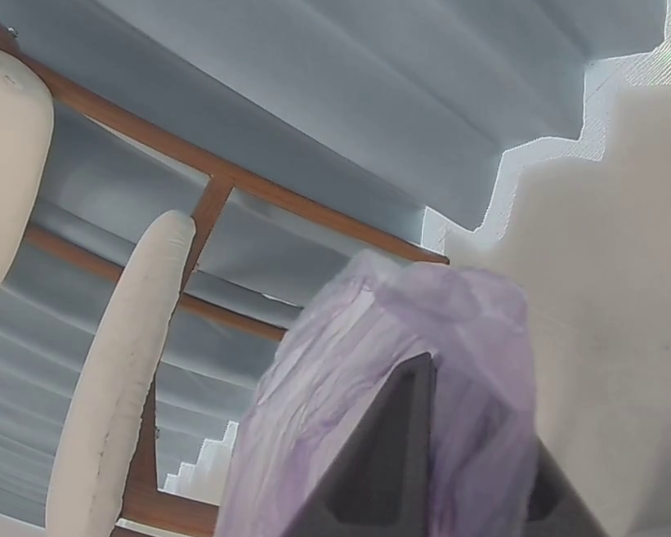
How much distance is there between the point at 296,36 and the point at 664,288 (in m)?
0.522

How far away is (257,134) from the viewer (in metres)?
0.602

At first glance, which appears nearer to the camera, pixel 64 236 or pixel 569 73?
pixel 569 73

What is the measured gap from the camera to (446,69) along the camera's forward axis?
48.1cm

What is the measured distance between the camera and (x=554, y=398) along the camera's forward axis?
469 millimetres

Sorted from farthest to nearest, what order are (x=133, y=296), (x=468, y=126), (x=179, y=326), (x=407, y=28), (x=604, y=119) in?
(x=179, y=326) → (x=468, y=126) → (x=604, y=119) → (x=407, y=28) → (x=133, y=296)

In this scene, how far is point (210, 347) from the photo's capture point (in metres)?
0.902

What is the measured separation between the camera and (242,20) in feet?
1.447

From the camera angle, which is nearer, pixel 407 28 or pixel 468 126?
pixel 407 28

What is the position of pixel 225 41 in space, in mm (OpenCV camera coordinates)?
(-136, -244, 438)

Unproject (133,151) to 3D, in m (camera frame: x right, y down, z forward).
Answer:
(-0.331, -0.168, 0.659)

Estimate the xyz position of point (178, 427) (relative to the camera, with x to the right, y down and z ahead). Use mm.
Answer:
(-415, 423, 1136)

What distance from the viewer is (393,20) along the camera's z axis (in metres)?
0.431

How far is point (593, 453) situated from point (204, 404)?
843 millimetres

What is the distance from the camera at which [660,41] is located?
0.392 m

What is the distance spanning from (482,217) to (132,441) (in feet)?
1.777

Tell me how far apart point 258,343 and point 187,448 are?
0.552m

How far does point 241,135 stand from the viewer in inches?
23.33

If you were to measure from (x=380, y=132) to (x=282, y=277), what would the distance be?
1.221ft

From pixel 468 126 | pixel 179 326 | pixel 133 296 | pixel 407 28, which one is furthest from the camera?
pixel 179 326

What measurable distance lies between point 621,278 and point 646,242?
0.052m

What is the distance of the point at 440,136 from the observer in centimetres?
57.7

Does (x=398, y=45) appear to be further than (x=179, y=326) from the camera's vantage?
No
